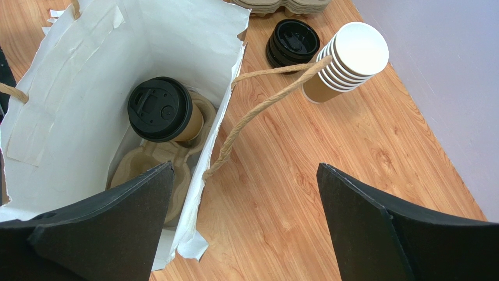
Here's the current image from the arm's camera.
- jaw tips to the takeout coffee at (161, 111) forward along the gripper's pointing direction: 0.150 m.
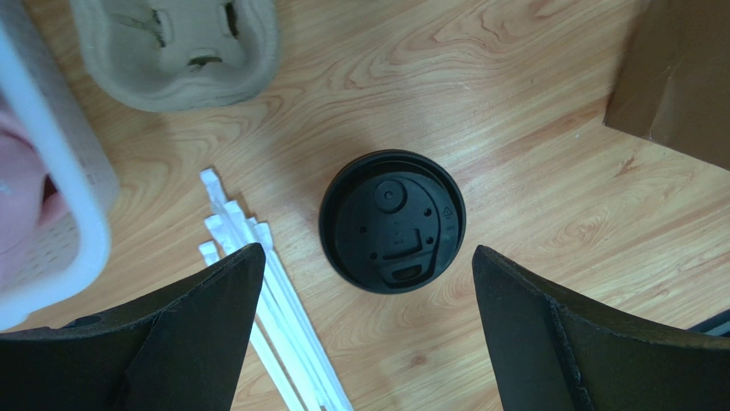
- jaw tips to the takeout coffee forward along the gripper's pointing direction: 0.047 m.
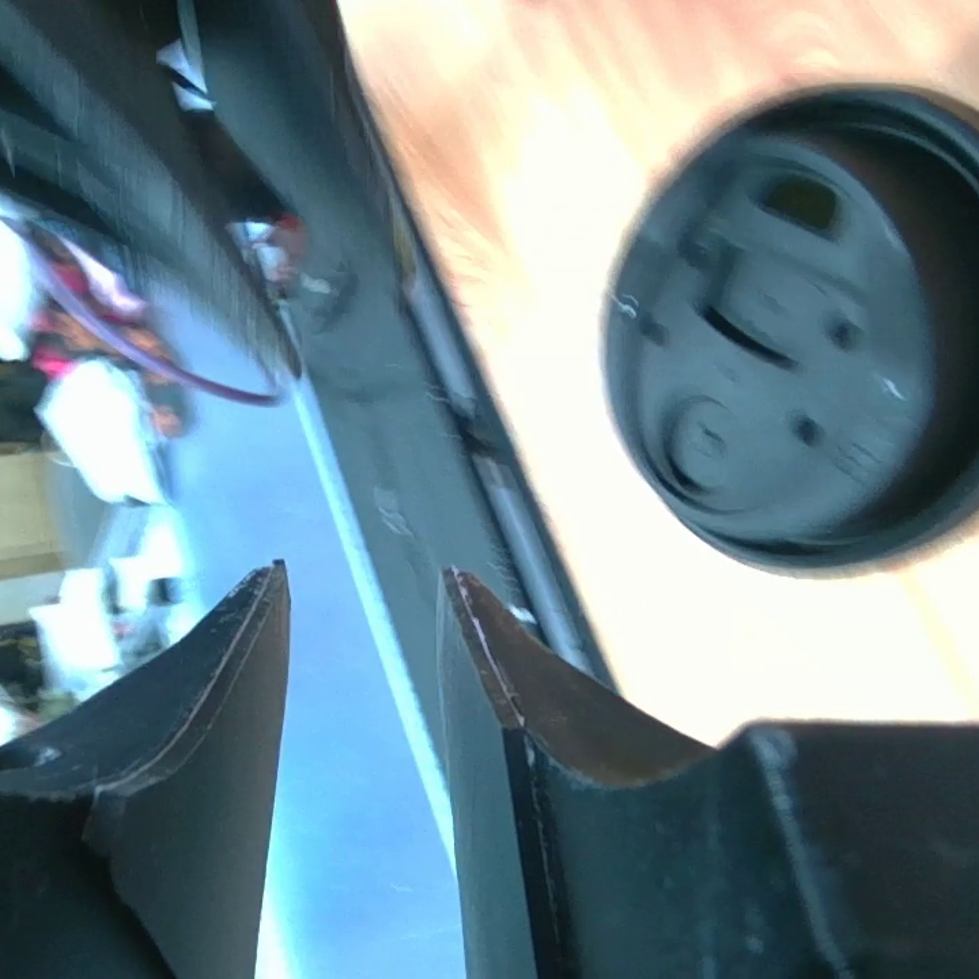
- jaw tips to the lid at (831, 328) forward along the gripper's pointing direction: 0.030 m.
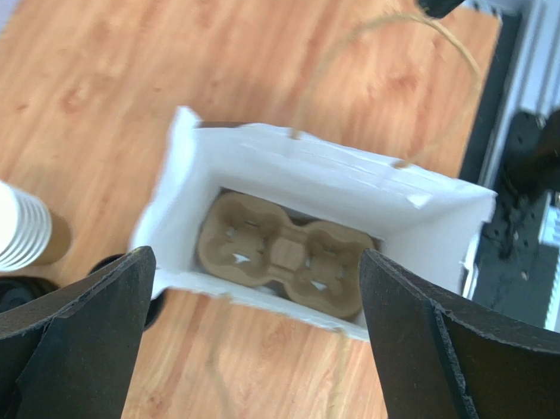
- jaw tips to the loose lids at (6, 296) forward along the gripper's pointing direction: 0.125 m.
